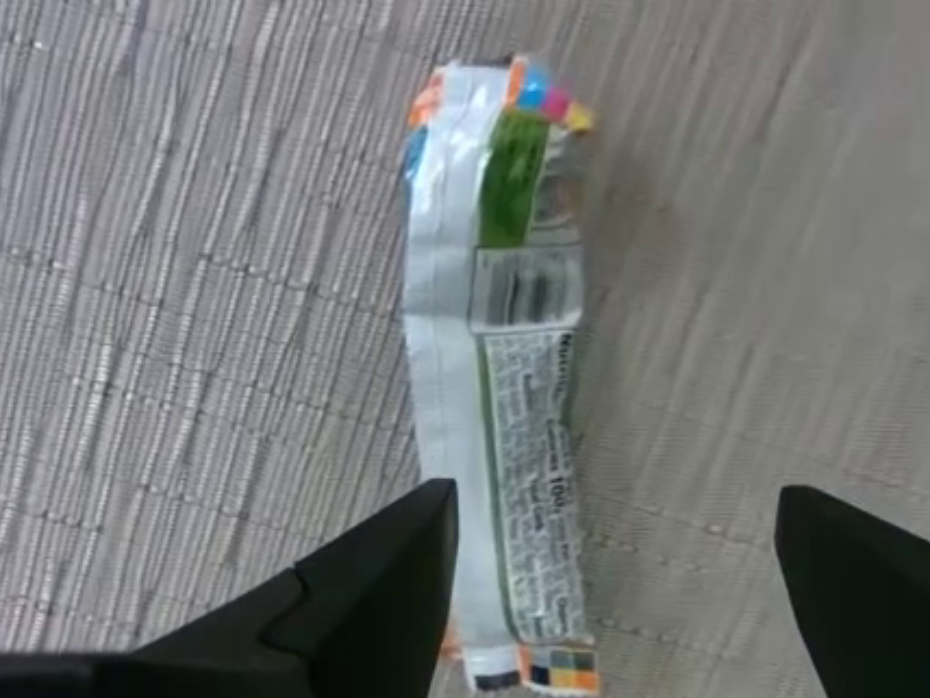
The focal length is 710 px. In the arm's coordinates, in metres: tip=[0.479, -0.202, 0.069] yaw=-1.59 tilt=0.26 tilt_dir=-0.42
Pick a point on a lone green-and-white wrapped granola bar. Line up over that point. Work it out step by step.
Lone green-and-white wrapped granola bar: pixel (503, 370)
Where the gripper would land: (582, 447)
Offset right in the image ≈ -0.019 m
Offset up in the image ≈ 0.020 m
Image right, in the arm's axes = (cos(yaw), sin(yaw)) = (cos(-1.59), sin(-1.59)) = (-0.019, -1.000)
Image up, in the arm's axes = (-sin(yaw), cos(yaw)) = (1.000, -0.019)
Move = offset right × image right + offset up × image up = -0.019 × (-0.019, -1.000) + 0.020 × (1.000, -0.019) = (0.020, 0.019) m
Goal = tip + move = (0.479, -0.202) + (0.020, 0.019) = (0.499, -0.183) m
Distance to move = √(0.020² + 0.019²) = 0.028 m
Lined up already (within 0.02 m)? 0.028 ≥ 0.02, so no
